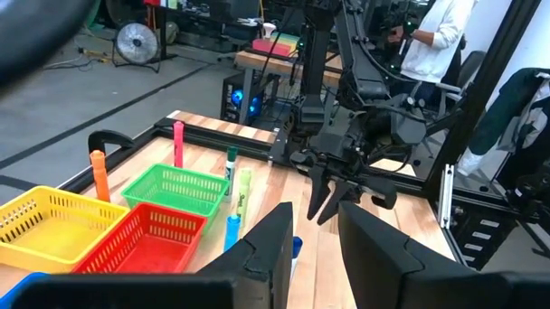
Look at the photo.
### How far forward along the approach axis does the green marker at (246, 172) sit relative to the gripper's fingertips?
Still 35.4 centimetres.

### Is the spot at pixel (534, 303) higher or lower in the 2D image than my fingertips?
The spot at pixel (534, 303) is lower in the 2D image.

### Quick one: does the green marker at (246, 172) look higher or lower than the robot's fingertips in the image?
In the image, the green marker at (246, 172) appears higher than the robot's fingertips.

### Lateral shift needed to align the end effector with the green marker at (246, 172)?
From here, 8.5 centimetres to the left.

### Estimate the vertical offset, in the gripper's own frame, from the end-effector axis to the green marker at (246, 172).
Move the gripper 12.0 centimetres down.

